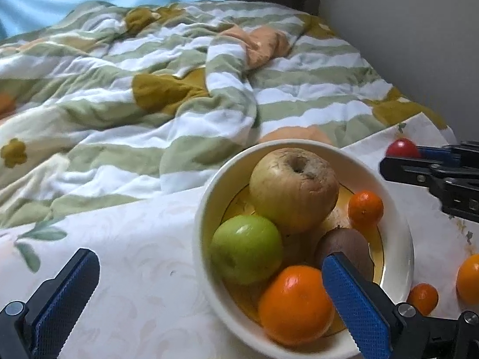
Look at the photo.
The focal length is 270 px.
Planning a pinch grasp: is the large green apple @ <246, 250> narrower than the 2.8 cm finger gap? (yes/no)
no
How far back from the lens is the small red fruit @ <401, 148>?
roughly 16.6 cm
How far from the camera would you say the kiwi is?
roughly 17.8 cm
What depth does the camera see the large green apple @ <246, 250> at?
roughly 17.0 cm
